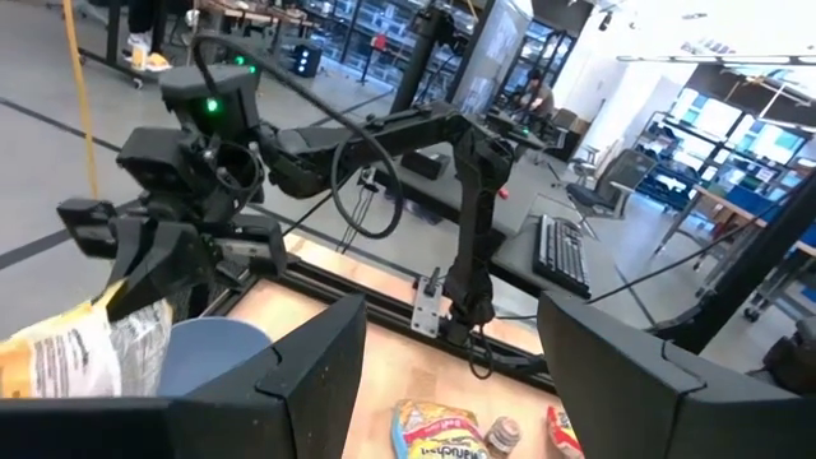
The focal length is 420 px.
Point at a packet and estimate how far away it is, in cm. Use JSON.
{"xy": [435, 429], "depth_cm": 54.5}
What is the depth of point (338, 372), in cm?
8.0
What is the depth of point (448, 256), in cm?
300.9
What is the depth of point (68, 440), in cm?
3.6
